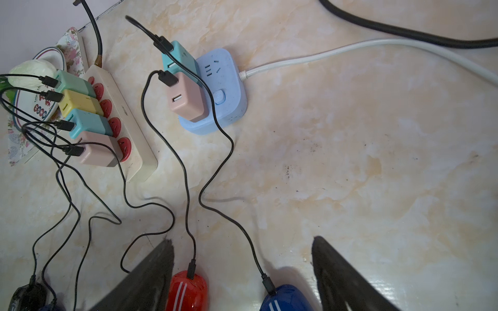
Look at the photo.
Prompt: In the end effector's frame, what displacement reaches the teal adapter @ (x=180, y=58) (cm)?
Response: 7.4 cm to the left, then 8.6 cm up, then 16.4 cm forward

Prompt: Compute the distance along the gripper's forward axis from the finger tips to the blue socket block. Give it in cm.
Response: roughly 17.4 cm

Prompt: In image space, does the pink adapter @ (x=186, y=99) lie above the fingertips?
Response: yes

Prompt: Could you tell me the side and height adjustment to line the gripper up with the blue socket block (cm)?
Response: 1.9 cm to the left, then 5.3 cm up

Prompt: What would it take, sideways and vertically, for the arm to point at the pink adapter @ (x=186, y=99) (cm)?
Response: 6.3 cm to the left, then 4.8 cm up

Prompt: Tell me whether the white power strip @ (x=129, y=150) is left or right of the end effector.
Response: left

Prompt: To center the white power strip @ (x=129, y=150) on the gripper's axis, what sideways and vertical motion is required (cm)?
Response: 17.7 cm to the left, then 3.5 cm down

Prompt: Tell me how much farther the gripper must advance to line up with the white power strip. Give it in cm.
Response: roughly 17.8 cm

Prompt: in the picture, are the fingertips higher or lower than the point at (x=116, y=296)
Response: higher

